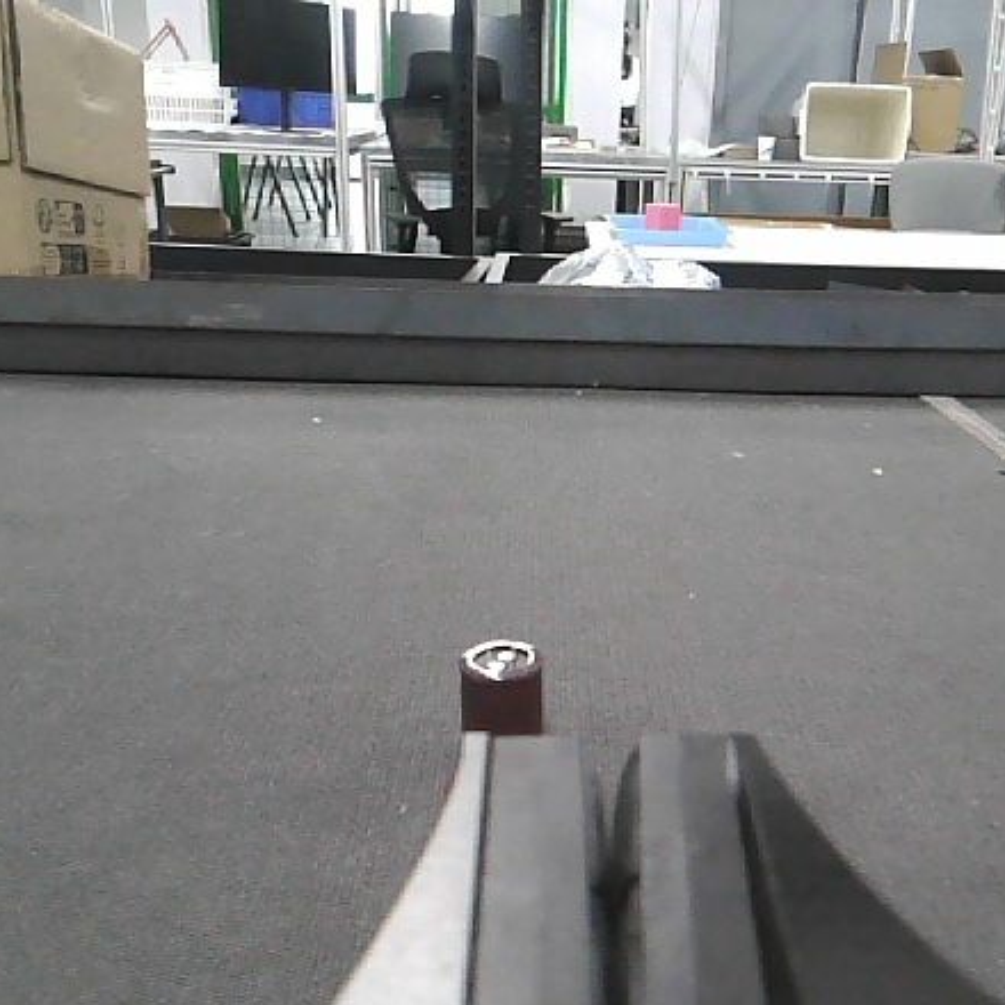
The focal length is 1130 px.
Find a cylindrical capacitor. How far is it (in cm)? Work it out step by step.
Pixel: (499, 684)
Endpoints: (460, 687), (542, 687)
Apparent size = 542 - 460 = 82 px
True size ≈ 2.9 cm
Depth = focal length · true size / apparent size = 1130 · 2.9 / 82 = 40.0 cm
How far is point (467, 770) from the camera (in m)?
0.11
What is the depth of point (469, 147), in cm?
172.6
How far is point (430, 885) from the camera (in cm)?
9.2
